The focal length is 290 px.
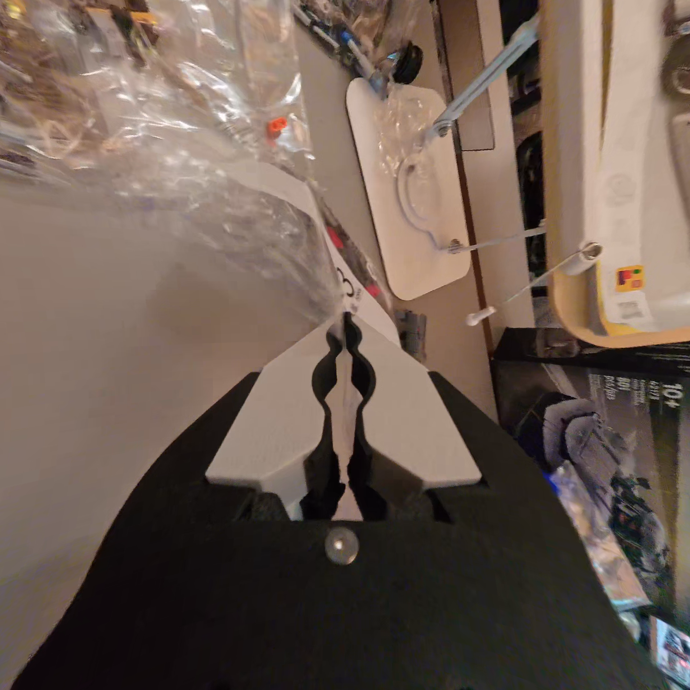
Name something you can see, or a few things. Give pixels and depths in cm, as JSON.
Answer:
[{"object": "dark set box", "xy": [597, 429], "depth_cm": 38.4}]

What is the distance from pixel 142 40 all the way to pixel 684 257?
0.38m

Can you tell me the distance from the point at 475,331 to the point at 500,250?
0.484 ft

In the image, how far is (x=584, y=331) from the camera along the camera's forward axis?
0.740 ft

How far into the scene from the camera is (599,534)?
378 mm

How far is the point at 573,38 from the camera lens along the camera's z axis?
175 mm

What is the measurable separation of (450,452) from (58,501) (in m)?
0.24

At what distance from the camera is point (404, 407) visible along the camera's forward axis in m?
0.08

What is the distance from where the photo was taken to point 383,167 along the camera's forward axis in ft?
1.02

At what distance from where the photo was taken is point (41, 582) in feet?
0.57

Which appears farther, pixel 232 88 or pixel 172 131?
pixel 232 88

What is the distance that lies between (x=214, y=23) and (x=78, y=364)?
25.7cm

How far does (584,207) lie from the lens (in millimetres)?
189

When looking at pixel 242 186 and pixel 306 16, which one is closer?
pixel 242 186

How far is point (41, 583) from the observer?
17.4cm

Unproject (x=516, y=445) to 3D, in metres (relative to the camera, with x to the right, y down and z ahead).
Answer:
(0.043, 0.025, 0.072)

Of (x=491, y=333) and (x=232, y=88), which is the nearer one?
(x=232, y=88)

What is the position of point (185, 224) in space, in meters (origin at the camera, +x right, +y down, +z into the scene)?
(-0.115, -0.087, 0.209)
